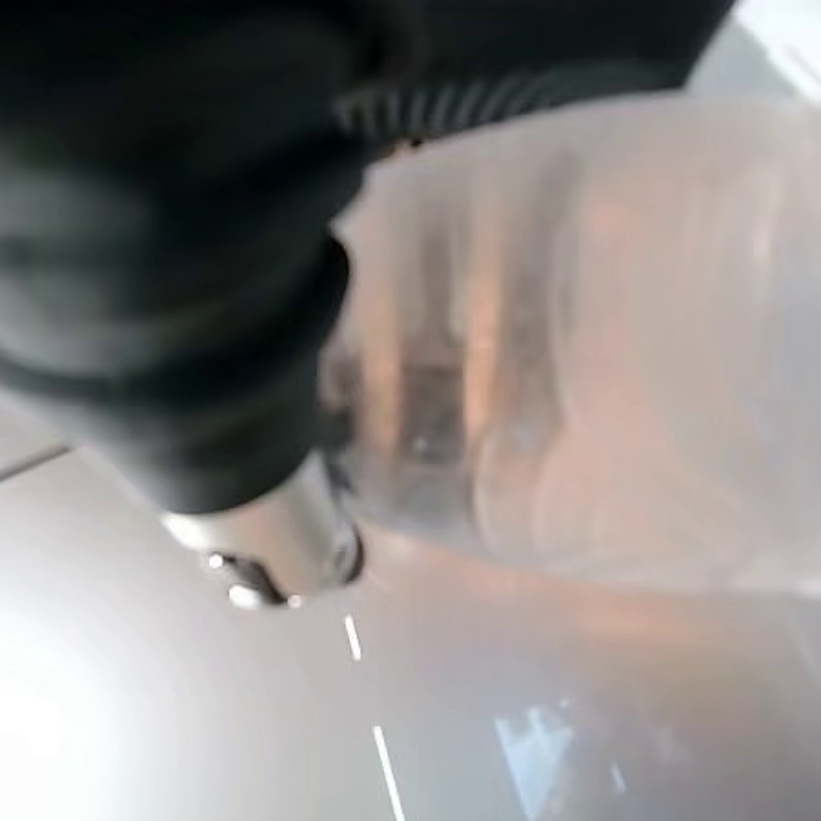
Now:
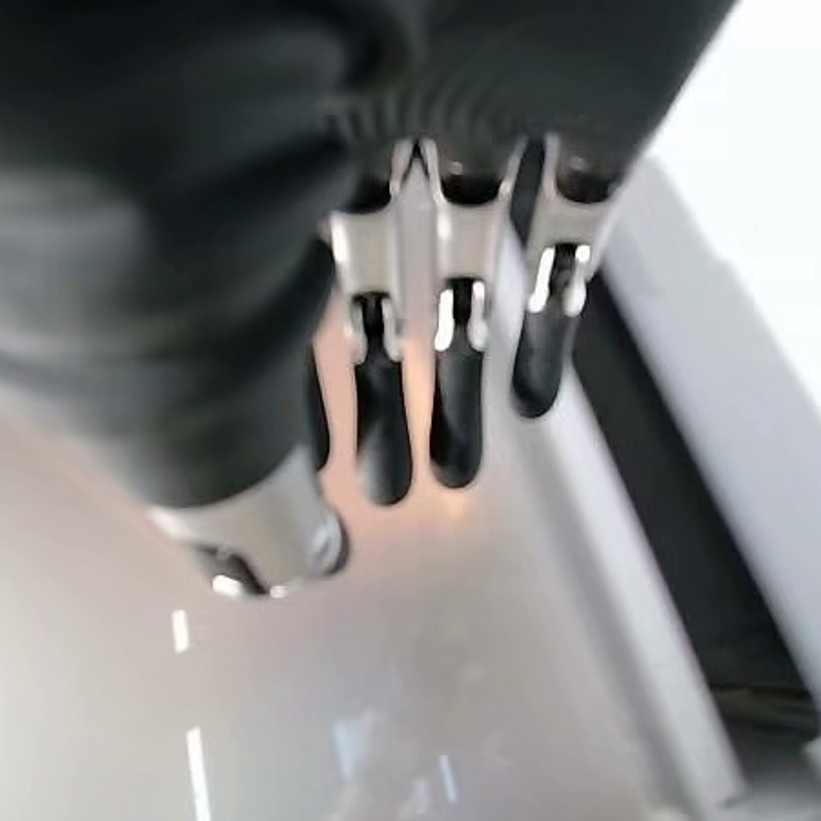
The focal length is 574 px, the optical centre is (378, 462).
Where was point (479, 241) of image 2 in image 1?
moved
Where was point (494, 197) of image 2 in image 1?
moved
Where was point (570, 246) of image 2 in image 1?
moved
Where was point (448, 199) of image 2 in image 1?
moved
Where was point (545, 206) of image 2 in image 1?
moved
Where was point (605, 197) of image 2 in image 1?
moved
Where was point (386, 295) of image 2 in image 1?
moved
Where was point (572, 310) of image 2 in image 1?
moved
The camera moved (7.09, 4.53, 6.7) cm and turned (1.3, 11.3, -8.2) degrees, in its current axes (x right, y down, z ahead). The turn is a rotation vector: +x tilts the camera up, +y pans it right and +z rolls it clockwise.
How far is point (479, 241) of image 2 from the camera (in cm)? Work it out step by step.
Match in image 1: it moved, so can't triangulate
Depth by eye ≈ 13.0 cm
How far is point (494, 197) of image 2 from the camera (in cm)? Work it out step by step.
Match in image 1: it moved, so can't triangulate
Depth by eye ≈ 12.3 cm
